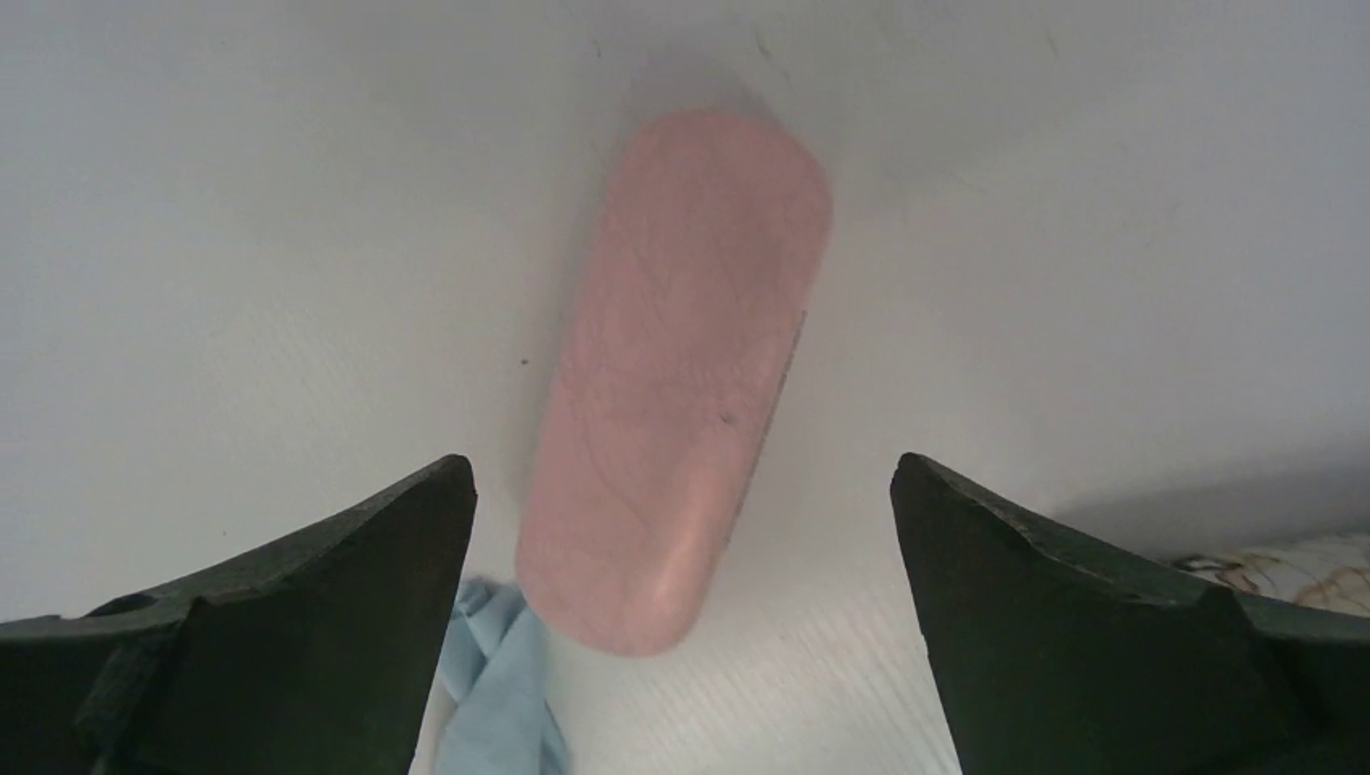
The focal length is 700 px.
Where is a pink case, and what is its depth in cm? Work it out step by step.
Pixel: (716, 218)
Edge pixels: (598, 648), (742, 118)
Size in the image = sqrt((742 - 598)^2 + (648 - 118)^2) = 549 px
Actual size ≈ 16.3 cm
Depth = focal length * actual size / size in the image = 700 * 16.3 / 549 = 20.8 cm
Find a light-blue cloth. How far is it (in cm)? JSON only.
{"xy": [501, 735], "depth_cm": 24.0}
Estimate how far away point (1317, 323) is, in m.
0.196
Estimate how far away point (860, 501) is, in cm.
22.4
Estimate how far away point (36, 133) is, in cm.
22.6
